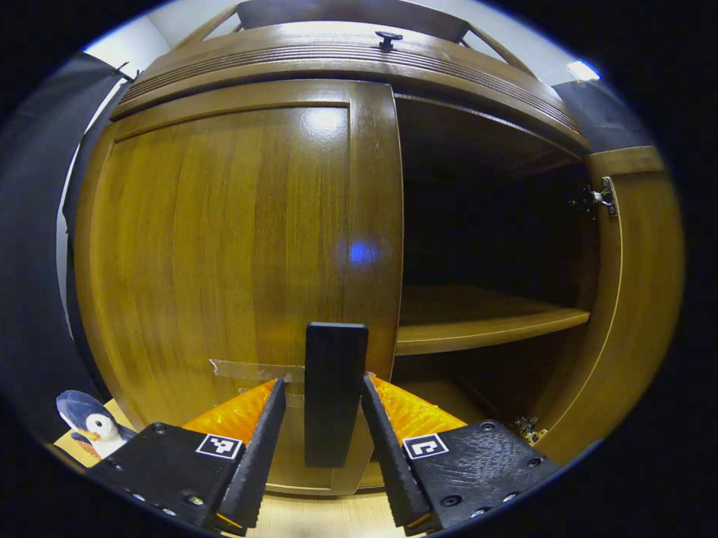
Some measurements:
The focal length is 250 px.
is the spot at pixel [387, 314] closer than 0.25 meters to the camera Yes.
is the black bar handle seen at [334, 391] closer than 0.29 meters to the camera Yes.
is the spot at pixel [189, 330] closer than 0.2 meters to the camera Yes.
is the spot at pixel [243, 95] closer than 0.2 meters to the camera Yes.
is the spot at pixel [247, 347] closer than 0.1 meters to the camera No.
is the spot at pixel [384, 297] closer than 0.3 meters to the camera Yes.
